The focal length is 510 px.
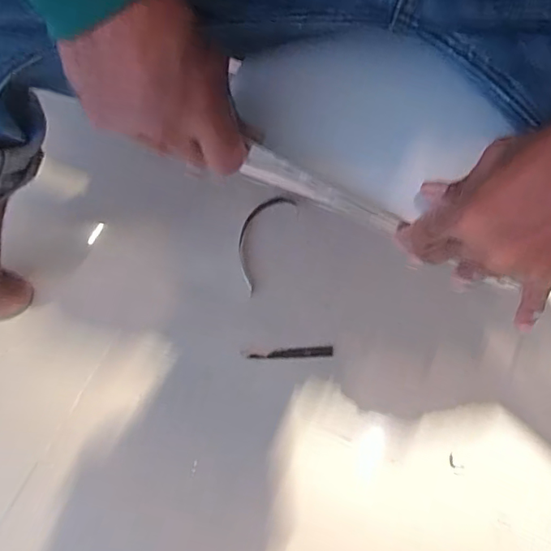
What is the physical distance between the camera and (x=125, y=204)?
773 millimetres

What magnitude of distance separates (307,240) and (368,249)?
89mm

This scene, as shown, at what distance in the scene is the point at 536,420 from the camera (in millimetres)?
621

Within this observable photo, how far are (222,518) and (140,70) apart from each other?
0.526 meters

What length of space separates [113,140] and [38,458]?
0.449 metres

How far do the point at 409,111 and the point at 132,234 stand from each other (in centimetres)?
50.0

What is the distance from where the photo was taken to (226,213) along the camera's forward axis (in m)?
0.748

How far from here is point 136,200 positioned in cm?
77.1

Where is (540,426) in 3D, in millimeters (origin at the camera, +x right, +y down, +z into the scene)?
(342, 195, 618)

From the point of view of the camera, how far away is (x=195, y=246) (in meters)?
0.742

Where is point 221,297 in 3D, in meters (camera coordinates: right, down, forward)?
(-0.071, 0.030, 0.716)

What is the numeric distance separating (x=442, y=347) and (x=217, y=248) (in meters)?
0.342

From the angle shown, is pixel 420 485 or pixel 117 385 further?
pixel 117 385

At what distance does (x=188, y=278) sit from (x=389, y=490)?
15.19 inches

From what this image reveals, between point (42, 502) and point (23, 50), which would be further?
point (42, 502)

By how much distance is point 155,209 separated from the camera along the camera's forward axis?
2.504 ft

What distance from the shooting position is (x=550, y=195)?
251mm

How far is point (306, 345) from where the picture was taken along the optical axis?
0.685m

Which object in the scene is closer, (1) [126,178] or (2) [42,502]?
(2) [42,502]

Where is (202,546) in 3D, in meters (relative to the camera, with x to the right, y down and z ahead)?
(-0.083, 0.319, 0.616)

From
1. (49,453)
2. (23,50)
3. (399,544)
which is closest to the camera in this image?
(23,50)

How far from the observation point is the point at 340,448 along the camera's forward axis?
0.641 m

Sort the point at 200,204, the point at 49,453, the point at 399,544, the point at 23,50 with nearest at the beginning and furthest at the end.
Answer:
1. the point at 23,50
2. the point at 399,544
3. the point at 49,453
4. the point at 200,204
